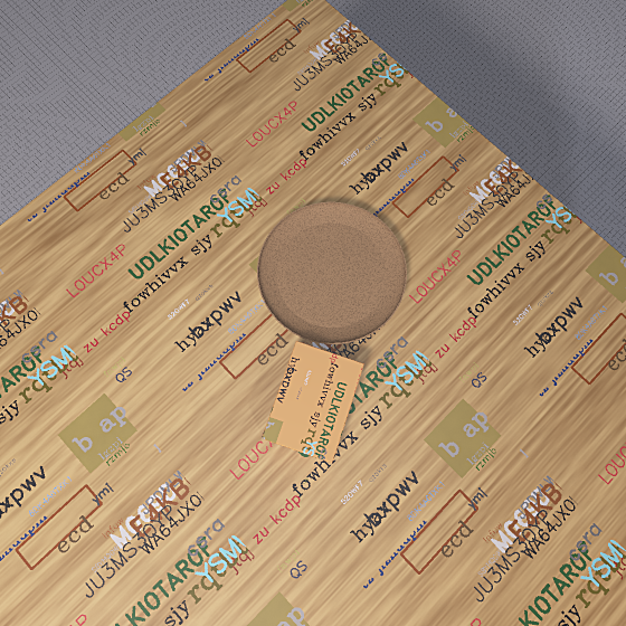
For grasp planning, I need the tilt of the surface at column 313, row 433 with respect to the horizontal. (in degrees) about 0 deg
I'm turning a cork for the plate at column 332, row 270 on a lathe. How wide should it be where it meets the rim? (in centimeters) about 17 cm
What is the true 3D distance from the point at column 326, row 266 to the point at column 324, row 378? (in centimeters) about 14 cm
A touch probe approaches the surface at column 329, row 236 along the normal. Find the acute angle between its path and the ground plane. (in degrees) about 90 deg
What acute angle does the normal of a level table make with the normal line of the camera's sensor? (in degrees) about 15 deg
